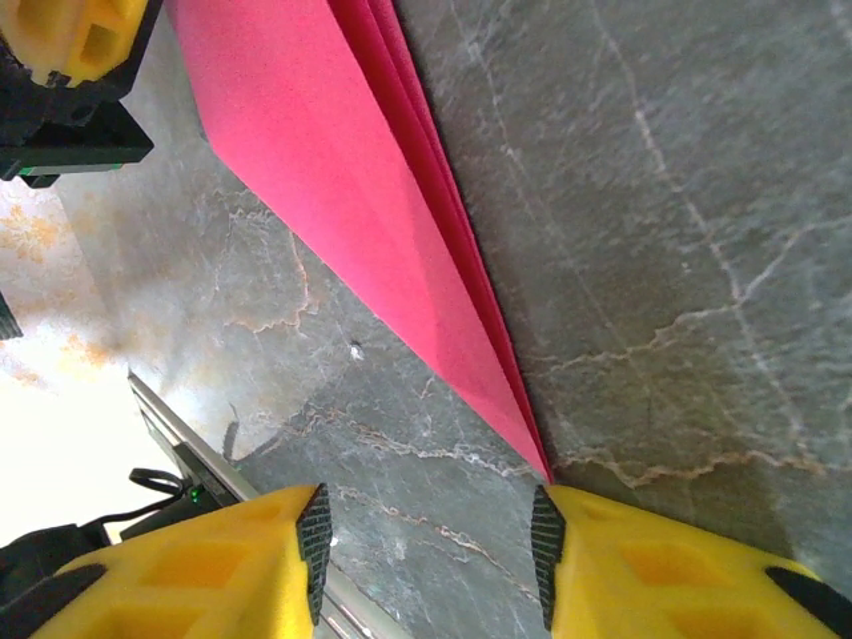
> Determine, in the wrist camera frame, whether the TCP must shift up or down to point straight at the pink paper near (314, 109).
Up
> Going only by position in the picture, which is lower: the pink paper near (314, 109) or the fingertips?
The fingertips
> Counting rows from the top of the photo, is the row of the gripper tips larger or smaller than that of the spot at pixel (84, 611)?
Smaller
